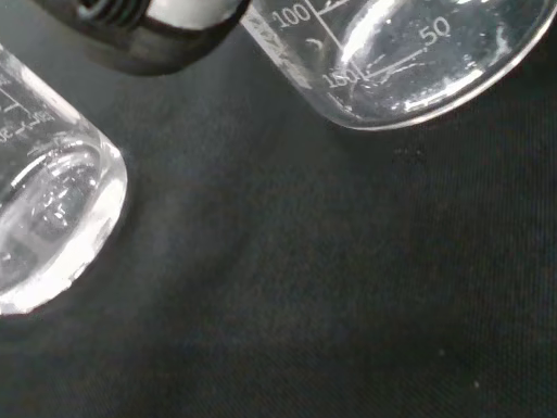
Pixel column 481, row 278 lies at roughly 12cm from the camera.
The photo places pixel column 52, row 176 at a depth of 18cm.
Pixel column 19, row 407 appears at a camera distance of 17cm.
